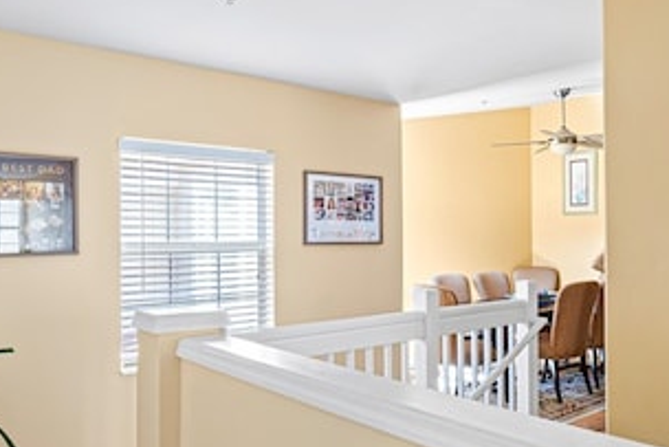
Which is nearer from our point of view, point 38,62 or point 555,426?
point 555,426

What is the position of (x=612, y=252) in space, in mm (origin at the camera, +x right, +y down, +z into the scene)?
(989, 101, 2143)

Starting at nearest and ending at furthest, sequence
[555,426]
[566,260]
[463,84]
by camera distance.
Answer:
[555,426] < [463,84] < [566,260]

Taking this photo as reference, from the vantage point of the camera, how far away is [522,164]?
7.39 m

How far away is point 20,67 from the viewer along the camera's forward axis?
3.19 metres

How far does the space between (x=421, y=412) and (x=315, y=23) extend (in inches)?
80.6

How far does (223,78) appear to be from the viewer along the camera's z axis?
3.75 meters

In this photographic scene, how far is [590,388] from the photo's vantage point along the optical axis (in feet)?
16.6

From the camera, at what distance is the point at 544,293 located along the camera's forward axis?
19.0 ft

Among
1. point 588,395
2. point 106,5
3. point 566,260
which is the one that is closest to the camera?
point 106,5

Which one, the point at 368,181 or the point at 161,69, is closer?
the point at 161,69

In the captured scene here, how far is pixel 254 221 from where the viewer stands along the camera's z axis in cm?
389

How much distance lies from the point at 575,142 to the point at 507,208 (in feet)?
7.61

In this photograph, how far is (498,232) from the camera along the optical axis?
286 inches

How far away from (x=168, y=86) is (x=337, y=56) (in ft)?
3.00

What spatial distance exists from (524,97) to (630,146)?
8.39 feet

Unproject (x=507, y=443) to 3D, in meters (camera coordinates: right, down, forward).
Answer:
(0.28, 0.36, 1.00)

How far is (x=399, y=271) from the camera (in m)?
4.45

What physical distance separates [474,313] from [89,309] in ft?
6.06

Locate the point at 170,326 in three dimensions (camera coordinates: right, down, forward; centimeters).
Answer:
(-51, 34, 220)

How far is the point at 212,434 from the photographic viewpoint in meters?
1.99

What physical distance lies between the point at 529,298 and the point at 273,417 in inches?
76.0

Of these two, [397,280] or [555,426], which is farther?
[397,280]
